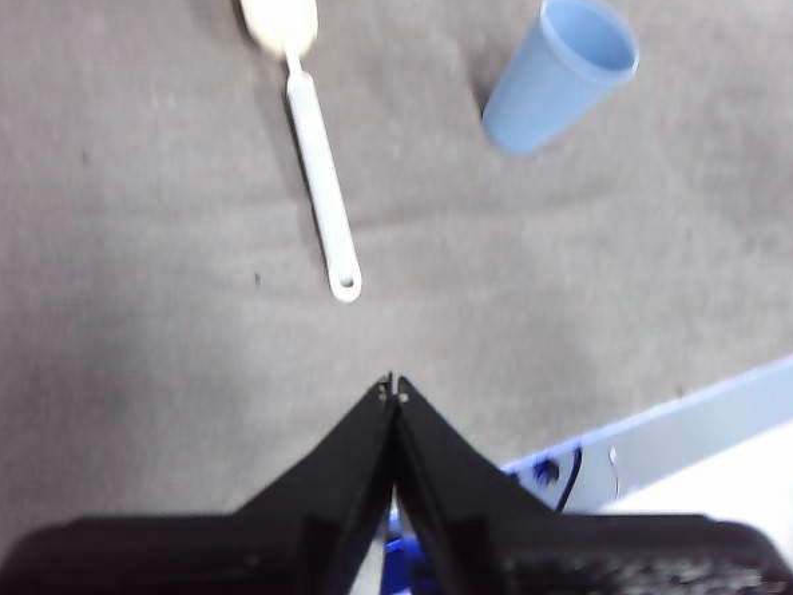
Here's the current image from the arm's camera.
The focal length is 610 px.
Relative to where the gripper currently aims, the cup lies 12.0 centimetres right and 4.7 centimetres up.
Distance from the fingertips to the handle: 26.5 centimetres.
